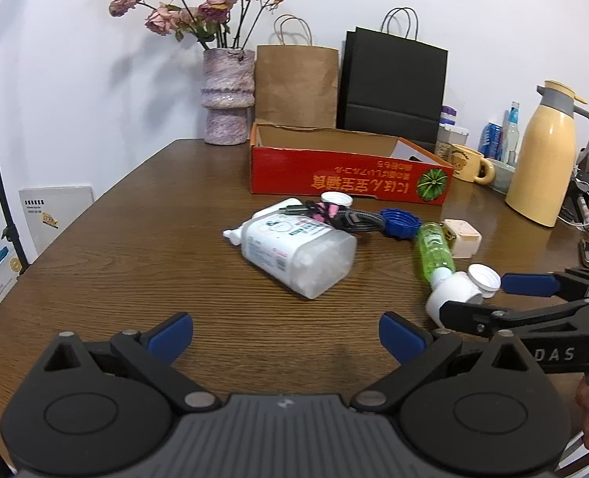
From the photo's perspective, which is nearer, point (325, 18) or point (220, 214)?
point (220, 214)

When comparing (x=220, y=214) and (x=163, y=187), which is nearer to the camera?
(x=220, y=214)

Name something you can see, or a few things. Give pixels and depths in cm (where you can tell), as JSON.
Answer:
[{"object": "mug", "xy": [468, 163], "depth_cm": 61.1}, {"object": "yellow thermos", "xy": [542, 157]}, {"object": "cotton swab box", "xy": [300, 251], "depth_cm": 21.7}, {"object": "red cardboard box", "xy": [350, 176], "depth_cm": 40.8}, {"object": "brown paper bag", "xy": [295, 86], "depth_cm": 63.9}]

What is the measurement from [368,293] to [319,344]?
74mm

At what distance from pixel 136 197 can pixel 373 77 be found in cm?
56.3

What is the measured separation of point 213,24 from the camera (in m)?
0.490

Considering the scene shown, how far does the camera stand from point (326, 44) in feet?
2.090

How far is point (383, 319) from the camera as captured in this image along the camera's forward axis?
0.134 m

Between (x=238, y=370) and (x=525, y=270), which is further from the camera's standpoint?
(x=525, y=270)

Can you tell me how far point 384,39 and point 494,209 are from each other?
1.485 feet

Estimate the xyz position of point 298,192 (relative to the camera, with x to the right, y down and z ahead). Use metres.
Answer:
(0.006, -0.066, 0.414)

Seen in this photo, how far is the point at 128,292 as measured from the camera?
21.3 cm

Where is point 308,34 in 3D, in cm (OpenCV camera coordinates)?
(3.8, -52.8, 62.1)

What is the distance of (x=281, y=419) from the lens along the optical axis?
0.171 feet

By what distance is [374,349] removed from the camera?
0.627ft

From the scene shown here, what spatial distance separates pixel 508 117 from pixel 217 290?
102.6 centimetres

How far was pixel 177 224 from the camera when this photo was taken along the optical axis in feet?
1.047

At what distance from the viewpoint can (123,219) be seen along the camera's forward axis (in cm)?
31.8
